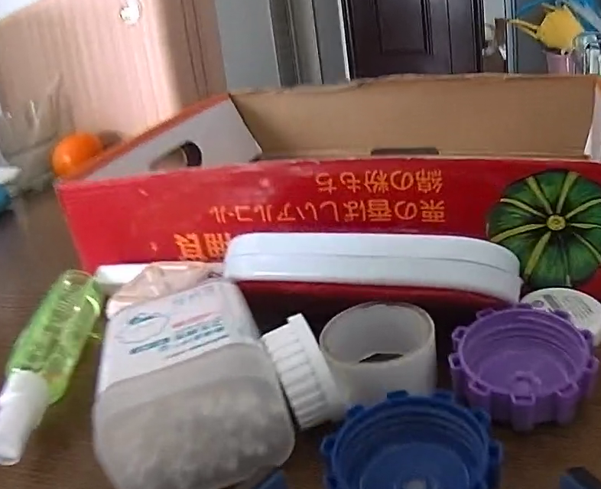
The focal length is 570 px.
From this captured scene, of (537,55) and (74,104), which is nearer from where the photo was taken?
(74,104)

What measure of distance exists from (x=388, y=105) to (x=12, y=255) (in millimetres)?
345

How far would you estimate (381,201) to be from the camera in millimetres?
257

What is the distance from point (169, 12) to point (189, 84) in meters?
0.092

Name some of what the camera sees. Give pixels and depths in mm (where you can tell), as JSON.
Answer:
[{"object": "purple cap", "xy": [522, 365], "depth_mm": 181}, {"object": "open red cardboard box", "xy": [346, 207], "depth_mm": 264}, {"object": "white pill bottle", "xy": [187, 394], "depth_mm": 173}, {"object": "white ring", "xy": [378, 356]}, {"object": "green spray bottle", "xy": [53, 338], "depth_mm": 256}, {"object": "white-and-red case", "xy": [369, 265], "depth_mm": 219}]

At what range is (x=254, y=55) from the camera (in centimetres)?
325.2

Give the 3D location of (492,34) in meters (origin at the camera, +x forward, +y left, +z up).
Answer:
(4.019, -1.383, 1.671)

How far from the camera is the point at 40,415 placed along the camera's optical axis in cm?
22.2

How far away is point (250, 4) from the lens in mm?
3145

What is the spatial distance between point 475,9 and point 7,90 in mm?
4278

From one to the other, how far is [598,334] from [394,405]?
98 mm

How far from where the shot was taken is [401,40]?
178.13 inches

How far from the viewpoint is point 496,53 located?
3.806 m

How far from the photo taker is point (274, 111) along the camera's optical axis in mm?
500

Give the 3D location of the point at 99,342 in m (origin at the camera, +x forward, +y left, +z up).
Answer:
(0.289, 0.109, -0.048)

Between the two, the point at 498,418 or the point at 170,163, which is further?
the point at 170,163

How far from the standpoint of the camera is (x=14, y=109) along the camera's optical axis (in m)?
0.689
